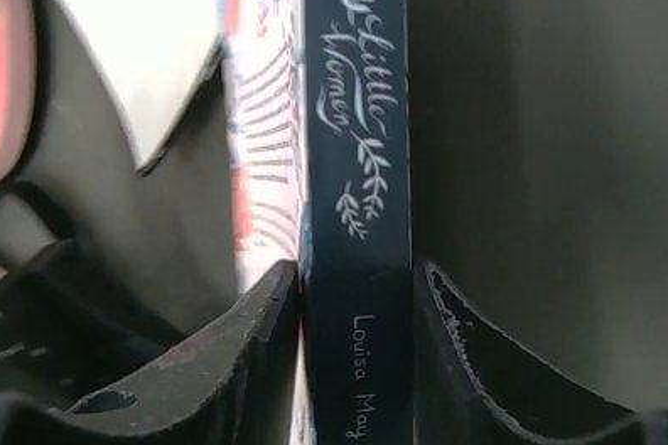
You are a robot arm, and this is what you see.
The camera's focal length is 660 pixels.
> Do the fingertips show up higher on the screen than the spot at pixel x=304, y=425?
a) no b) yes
b) yes
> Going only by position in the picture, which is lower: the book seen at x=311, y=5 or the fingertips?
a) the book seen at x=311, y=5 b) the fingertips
b) the fingertips
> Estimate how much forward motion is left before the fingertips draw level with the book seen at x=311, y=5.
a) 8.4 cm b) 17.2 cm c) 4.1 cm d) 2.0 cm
d) 2.0 cm
